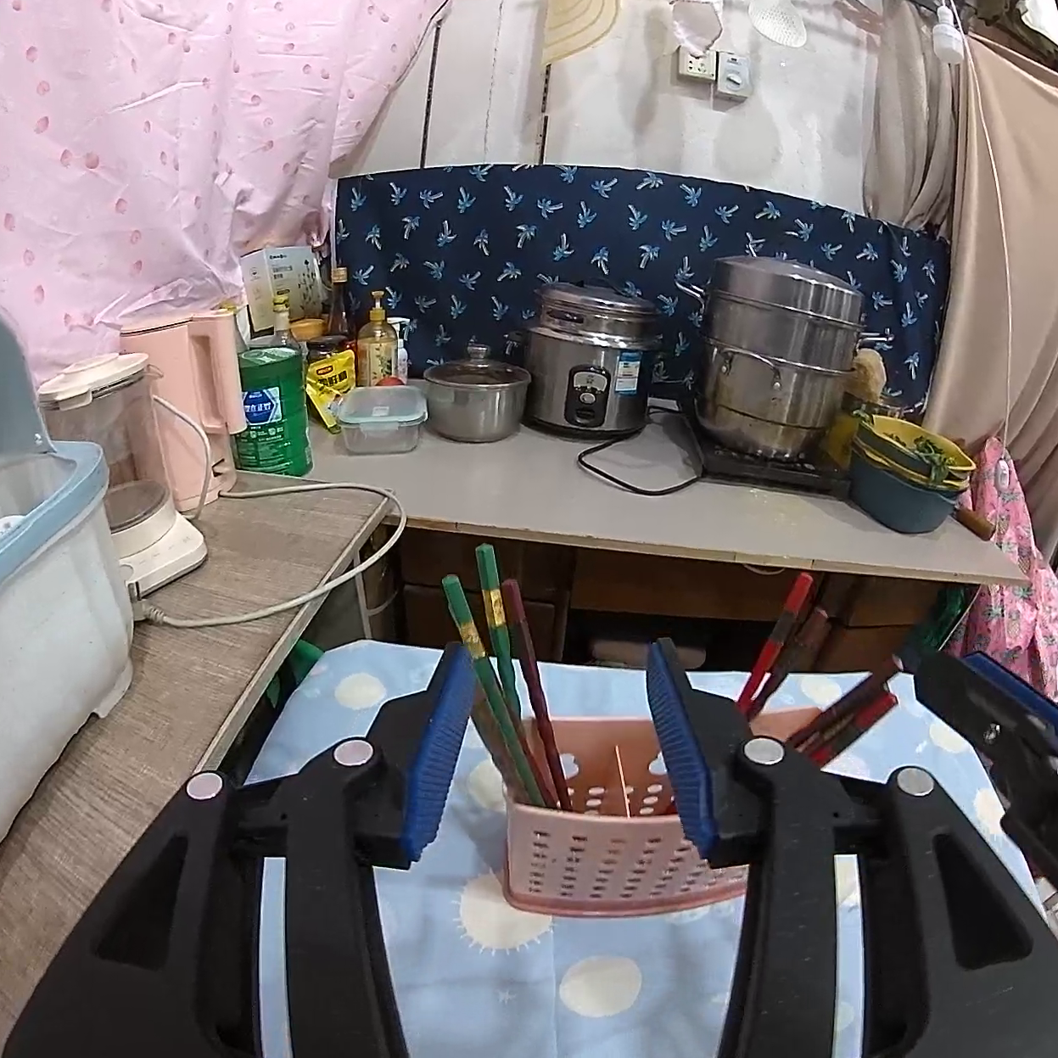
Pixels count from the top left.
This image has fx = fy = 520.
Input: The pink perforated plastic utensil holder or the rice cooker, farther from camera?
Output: the rice cooker
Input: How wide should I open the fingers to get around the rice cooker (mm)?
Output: around 229 millimetres
